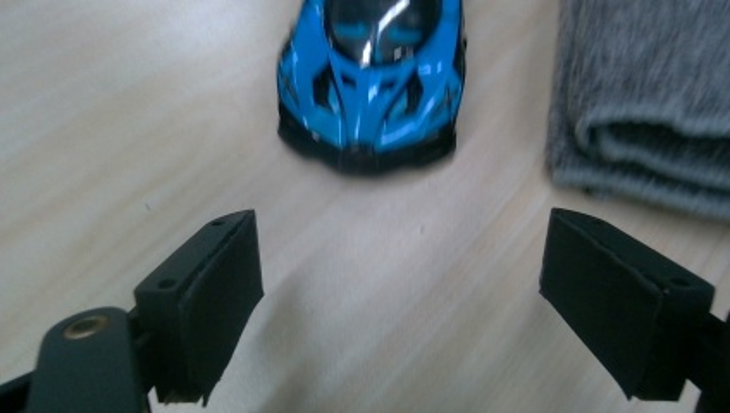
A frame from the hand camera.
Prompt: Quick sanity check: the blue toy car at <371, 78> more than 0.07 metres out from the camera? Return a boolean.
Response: true

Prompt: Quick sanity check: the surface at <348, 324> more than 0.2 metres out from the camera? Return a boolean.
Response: false

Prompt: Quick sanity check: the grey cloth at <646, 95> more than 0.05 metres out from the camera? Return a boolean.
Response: true

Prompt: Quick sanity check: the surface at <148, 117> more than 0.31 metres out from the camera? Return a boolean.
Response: false

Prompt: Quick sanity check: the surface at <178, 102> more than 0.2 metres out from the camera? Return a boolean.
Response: false

